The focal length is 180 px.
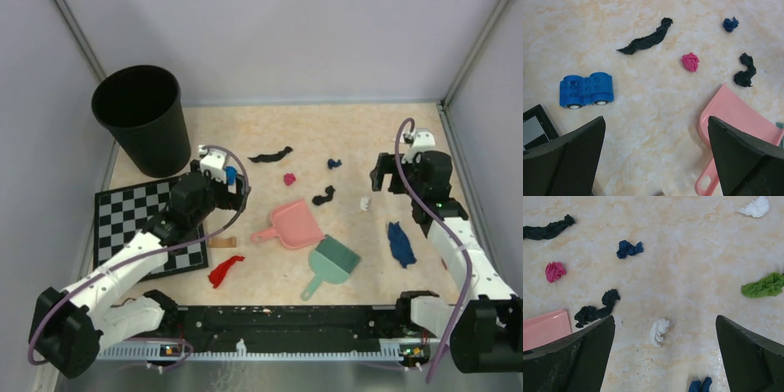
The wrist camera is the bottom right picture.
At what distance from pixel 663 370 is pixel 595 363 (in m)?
0.201

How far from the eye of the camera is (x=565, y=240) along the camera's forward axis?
38.6cm

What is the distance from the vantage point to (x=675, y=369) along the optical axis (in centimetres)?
28.4

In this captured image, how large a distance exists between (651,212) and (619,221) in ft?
0.226

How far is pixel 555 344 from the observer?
9.0 cm

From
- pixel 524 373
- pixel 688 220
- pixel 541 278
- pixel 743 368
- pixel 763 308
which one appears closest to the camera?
pixel 524 373

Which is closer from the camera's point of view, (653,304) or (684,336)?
(684,336)

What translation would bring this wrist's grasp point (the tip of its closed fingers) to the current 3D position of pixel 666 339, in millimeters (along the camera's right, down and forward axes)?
(11, 55, 150)

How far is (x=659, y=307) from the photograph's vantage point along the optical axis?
313 mm

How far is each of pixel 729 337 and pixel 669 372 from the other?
0.201m

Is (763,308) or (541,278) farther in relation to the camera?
(541,278)

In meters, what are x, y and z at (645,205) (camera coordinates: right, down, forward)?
(-0.016, -0.184, 0.369)

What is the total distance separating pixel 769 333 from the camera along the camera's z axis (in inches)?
10.54

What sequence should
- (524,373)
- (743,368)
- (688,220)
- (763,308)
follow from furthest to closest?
(688,220) > (763,308) > (743,368) > (524,373)

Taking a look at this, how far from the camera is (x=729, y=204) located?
1.095 feet

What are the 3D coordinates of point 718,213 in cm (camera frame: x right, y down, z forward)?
(12.7, -15.7, 33.4)

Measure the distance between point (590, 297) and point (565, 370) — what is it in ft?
0.908

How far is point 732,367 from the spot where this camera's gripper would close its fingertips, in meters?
0.063

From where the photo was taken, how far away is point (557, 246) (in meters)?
0.386

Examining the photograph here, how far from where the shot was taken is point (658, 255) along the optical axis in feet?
1.105

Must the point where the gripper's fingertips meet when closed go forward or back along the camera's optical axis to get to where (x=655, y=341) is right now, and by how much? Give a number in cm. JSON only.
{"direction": "forward", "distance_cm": 13.6}

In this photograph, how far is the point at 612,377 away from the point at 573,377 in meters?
0.237

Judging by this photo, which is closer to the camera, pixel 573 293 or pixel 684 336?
pixel 684 336

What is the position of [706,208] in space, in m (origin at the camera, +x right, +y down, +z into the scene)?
(0.106, -0.169, 0.341)

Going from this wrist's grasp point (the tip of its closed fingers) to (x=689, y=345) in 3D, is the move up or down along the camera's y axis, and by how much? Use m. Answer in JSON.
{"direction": "down", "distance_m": 0.064}

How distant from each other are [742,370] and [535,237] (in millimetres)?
454

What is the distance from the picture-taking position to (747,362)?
3.34 inches
